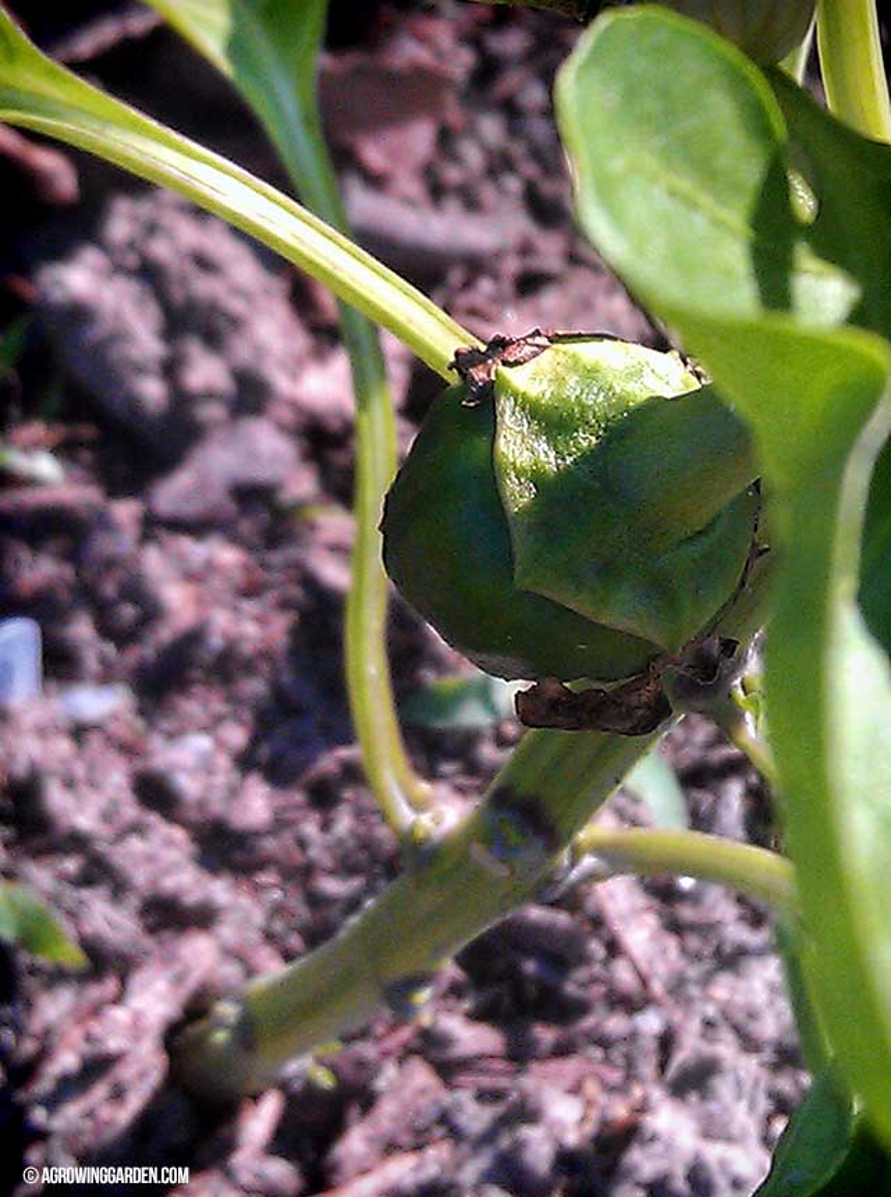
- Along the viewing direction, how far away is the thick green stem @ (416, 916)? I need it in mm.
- 185 millimeters.
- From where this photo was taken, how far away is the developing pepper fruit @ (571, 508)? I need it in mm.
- 141 millimeters.
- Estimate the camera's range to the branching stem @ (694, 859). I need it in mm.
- 177 millimeters.
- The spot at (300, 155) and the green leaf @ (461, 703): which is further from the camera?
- The green leaf @ (461, 703).
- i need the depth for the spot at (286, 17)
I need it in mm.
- 201 millimeters.
